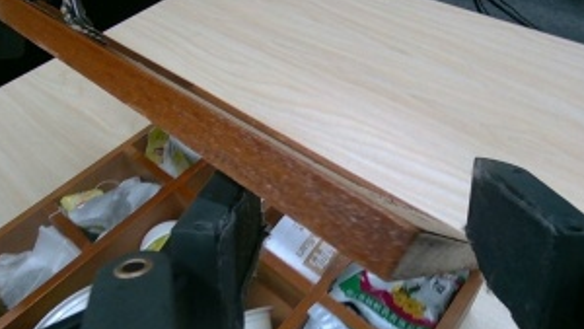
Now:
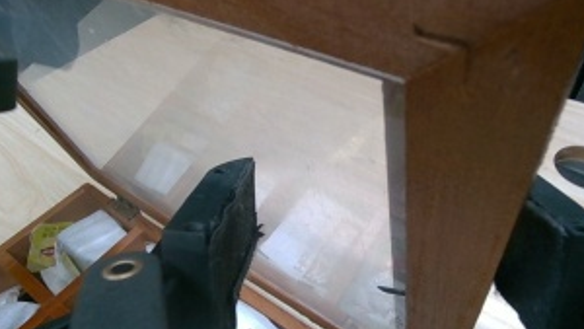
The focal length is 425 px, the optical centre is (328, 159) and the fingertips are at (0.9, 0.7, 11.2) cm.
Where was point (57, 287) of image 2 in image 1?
[174, 173]
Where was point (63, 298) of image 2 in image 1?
[180, 182]
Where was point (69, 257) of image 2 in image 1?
[181, 153]
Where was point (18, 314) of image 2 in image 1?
[146, 191]
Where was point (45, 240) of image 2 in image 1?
[157, 141]
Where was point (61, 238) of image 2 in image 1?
[172, 140]
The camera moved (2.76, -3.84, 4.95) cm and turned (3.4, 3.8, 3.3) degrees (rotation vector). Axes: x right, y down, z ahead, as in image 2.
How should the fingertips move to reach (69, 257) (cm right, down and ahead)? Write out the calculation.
Match in image 1: (181, 153)
Lens distortion: small
With the camera's turn undone = (181, 153) rotated by (-3.4, -3.8, -3.3) degrees = (149, 188)
Shift in x = 149 - 69 = 80 px
Pixels from centre = 149 - 328 = -179 px
Depth = (focal length * move right - pixels from centre * move ahead) / shift = (425 * 2.76 - (-179) * 4.95) / 80 = (1173 - (-886.05)) / 80 = 2059.05 / 80 = 25.7 cm
Right of the camera ≈ -15.8 cm
Down from the camera ≈ 6.1 cm
Offset = (right, down, depth) - fingertips = (-15.8, 6.1, 25.7) - (0.9, 0.7, 11.2) = (-16.7, 5.4, 14.5) cm
If I closed now, would that point be between the fingertips? no
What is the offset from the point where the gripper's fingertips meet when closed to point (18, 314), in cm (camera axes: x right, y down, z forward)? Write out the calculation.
Match in image 1: (146, 191)
Lens distortion: small
With the camera's turn undone = (146, 191) rotated by (-3.4, -3.8, -3.3) degrees = (113, 230)
Shift in x = 113 - 18 = 95 px
Pixels from centre = 113 - 328 = -215 px
Depth = (focal length * move right - pixels from centre * move ahead) / shift = (425 * 2.76 - (-215) * 4.95) / 95 = (1173 - (-1064.25)) / 95 = 2237.25 / 95 = 23.6 cm
Right of the camera ≈ -17.4 cm
Down from the camera ≈ 8.7 cm
Offset = (right, down, depth) - fingertips = (-17.4, 8.7, 23.6) - (0.9, 0.7, 11.2) = (-18.3, 8.0, 12.4) cm
If I closed now, would that point be between the fingertips? no
